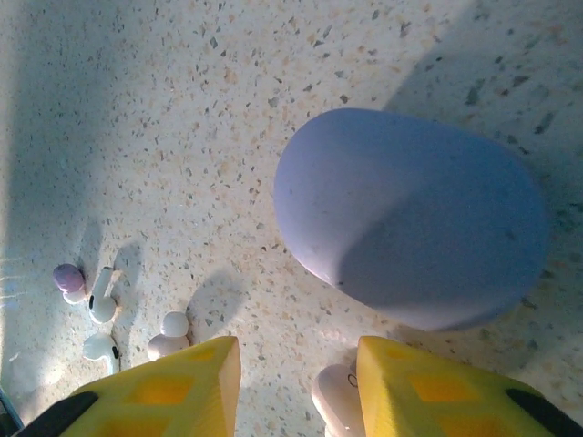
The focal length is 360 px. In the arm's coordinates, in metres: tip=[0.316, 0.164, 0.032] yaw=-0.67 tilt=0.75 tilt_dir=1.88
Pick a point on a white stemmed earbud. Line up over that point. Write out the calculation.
White stemmed earbud: at (100, 346)
Spot straight below the gripper: (343, 328)
Gap right in the image ≈ -0.160 m
Gap up in the image ≈ -0.045 m
Image right, in the arm's axes = (cos(yaw), sin(yaw)) = (cos(-0.67), sin(-0.67)) = (0.784, -0.621)
Image up, in the arm's axes = (-sin(yaw), cos(yaw)) = (0.621, 0.784)
Move = gap right * image right + gap up * image up = -0.160 * (0.784, -0.621) + (-0.045) * (0.621, 0.784) = (-0.153, 0.064) m
Goal = tip + move = (0.316, 0.164) + (-0.153, 0.064) = (0.163, 0.228) m
Distance to move = sqrt((-0.153)^2 + 0.064^2) = 0.166 m
Already lined up (within 0.02 m)? 0.166 >= 0.02, so no
